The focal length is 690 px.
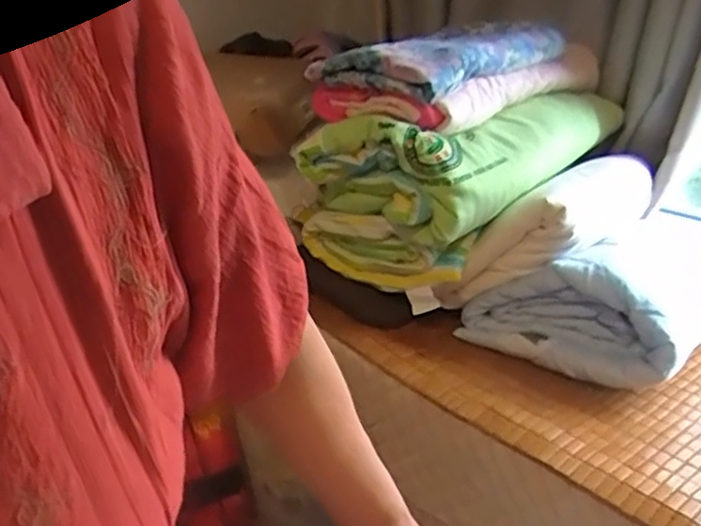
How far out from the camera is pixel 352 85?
1067mm

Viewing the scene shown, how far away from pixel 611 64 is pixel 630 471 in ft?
2.771

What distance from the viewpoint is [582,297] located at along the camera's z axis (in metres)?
0.974

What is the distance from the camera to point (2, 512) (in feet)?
0.793

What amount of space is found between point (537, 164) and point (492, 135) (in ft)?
0.286

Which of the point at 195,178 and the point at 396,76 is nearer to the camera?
the point at 195,178

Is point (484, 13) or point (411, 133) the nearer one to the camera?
point (411, 133)

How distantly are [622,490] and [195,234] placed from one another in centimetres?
63.1

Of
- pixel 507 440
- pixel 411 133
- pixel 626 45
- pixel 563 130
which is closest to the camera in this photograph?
pixel 507 440

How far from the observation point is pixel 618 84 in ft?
4.291

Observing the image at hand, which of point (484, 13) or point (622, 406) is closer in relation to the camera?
point (622, 406)

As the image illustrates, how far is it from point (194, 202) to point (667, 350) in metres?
0.762

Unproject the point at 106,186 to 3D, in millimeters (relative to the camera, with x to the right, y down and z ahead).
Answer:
(-95, -30, 268)

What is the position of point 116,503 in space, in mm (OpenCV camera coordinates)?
(-96, 99, 282)

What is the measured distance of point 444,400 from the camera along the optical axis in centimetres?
92.5

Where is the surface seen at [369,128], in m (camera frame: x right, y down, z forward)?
(0.027, -0.192, 0.979)

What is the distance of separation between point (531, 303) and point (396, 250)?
221 mm

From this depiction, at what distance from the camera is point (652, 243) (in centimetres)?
131.0

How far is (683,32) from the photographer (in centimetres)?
117.9

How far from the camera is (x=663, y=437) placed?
0.860 m

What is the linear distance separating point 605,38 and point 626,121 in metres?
0.201

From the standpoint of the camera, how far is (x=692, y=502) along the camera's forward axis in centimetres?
74.9

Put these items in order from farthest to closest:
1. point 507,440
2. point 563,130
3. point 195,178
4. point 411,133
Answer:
point 563,130
point 411,133
point 507,440
point 195,178
